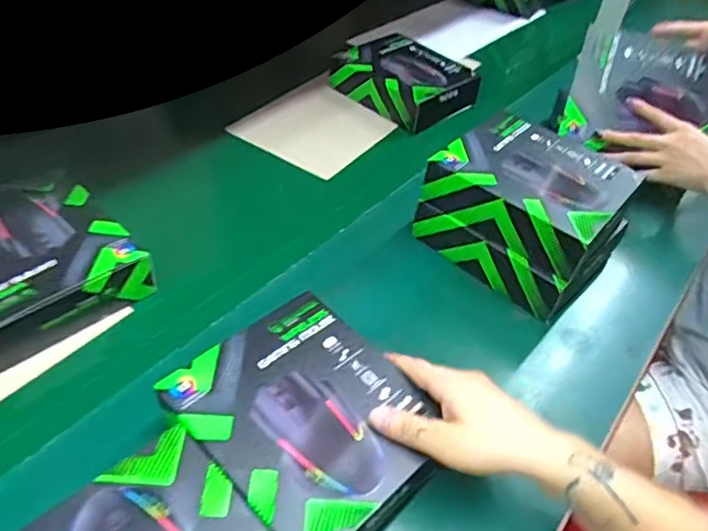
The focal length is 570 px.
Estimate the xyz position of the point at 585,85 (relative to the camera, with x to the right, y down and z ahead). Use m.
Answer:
(0.304, -0.236, 0.745)

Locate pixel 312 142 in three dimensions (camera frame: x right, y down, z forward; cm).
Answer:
(-5.7, -17.0, 78.2)

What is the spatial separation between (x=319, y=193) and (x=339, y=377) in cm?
32.4

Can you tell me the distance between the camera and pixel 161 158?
70.2cm

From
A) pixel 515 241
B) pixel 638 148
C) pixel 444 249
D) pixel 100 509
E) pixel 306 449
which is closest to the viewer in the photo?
pixel 100 509

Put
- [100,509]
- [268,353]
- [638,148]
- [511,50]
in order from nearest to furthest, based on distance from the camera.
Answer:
[100,509] < [268,353] < [638,148] < [511,50]

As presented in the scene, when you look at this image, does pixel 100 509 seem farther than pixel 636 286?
No

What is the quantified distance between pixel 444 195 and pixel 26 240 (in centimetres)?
41.0

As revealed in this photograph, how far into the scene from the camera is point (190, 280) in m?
0.612

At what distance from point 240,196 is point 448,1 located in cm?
78.0

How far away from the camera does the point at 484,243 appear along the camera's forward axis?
596 millimetres

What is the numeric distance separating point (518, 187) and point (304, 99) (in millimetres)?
412

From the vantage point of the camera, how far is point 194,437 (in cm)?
40.9

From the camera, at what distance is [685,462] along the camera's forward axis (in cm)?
73.4

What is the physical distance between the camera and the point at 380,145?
79.6 cm

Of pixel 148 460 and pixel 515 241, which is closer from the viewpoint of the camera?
pixel 148 460

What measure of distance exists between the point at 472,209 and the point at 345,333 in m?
0.202

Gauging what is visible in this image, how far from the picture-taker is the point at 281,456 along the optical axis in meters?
0.403

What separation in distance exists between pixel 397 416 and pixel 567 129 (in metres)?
0.493

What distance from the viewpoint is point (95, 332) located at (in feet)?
1.768

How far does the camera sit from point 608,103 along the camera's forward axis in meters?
0.735

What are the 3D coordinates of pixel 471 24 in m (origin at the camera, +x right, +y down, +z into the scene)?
(0.251, -0.514, 1.209)

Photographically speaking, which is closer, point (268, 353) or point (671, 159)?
point (268, 353)
